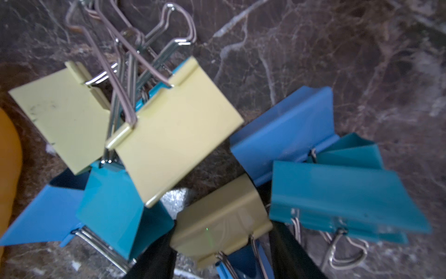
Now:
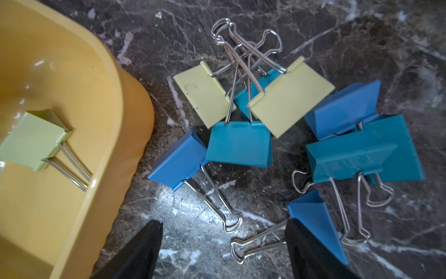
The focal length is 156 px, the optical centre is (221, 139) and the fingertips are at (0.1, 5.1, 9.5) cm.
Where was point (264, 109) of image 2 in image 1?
[133, 153]
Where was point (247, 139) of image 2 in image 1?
[120, 195]
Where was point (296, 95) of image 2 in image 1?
[186, 129]
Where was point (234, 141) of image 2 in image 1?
[105, 194]
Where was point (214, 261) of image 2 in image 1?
out of view
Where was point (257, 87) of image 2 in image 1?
[125, 113]
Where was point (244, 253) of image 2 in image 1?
out of view
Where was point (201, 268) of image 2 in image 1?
out of view
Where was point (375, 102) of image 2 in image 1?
[330, 120]
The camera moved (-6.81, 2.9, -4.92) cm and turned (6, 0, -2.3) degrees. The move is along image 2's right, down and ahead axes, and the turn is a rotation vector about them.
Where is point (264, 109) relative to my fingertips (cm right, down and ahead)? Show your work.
Match in image 1: (133, 153)
Lens distortion: small
Corrected for the turn = (133, 153) rotated by (-6, 0, 2.3) degrees = (131, 166)
Shift in x = 131 − 264 = -133 px
Pixels from centre = 131 − 221 = -90 px
Depth = (focal length × move right − pixels from centre × move ahead) ÷ shift = (156 × (-6.81) − (-90) × (-4.92)) ÷ (-133) = (-1062.36 − 442.8) ÷ (-133) = -1505.16 ÷ (-133) = 11.3 cm
Right of the camera ≈ 3.1 cm
Down from the camera ≈ -2.0 cm
Offset = (right, down, depth) − fingertips = (3.1, -2.0, 11.3) − (0.1, 5.1, 9.5) = (3.0, -7.1, 1.8) cm
Would the fingertips close on that exact spot? no
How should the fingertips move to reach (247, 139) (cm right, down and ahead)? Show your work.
Match in image 1: (120, 195)
Lens distortion: small
Corrected for the turn = (120, 195) rotated by (-6, 0, 2.3) degrees = (113, 210)
Shift in x = 113 − 247 = -134 px
Pixels from centre = 113 − 221 = -108 px
Depth = (focal length × move right − pixels from centre × move ahead) ÷ shift = (156 × (-6.81) − (-108) × (-4.92)) ÷ (-134) = (-1062.36 − 531.36) ÷ (-134) = -1593.72 ÷ (-134) = 11.9 cm
Right of the camera = (x − centre x) × depth ÷ focal length = (247 − 221) × 11.9 ÷ 156 = 2.0 cm
Down from the camera = (y − centre y) × depth ÷ focal length = (139 − 139) × 11.9 ÷ 156 = 0.0 cm
Offset = (right, down, depth) − fingertips = (2.0, 0.0, 11.9) − (0.1, 5.1, 9.5) = (1.9, -5.1, 2.4) cm
Would the fingertips close on that exact spot? no
